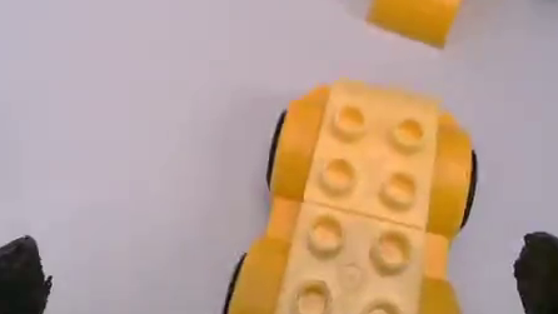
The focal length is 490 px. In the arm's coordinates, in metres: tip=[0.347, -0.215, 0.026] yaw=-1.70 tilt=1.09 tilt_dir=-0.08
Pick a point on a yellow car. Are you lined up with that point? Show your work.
Yellow car: pixel (357, 242)
Going straight down, the gripper lands at: (292, 292)
Offset right in the picture ≈ 0.017 m
Offset up in the picture ≈ 0.011 m
Picture right, in the arm's axes = (cos(yaw), sin(yaw)) = (cos(-1.70), sin(-1.70)) = (-0.129, -0.992)
Picture up, in the arm's axes = (-sin(yaw), cos(yaw)) = (0.992, -0.129)
Move = offset right × picture right + offset up × picture up = 0.017 × (-0.129, -0.992) + 0.011 × (0.992, -0.129) = (0.009, -0.018) m
New position = tip + move = (0.347, -0.215) + (0.009, -0.018) = (0.356, -0.233) m
Distance to move = √(0.009² + (-0.018)²) = 0.02012 m
Lined up (within 0.02 m)? 0.02012 ≥ 0.02, so no
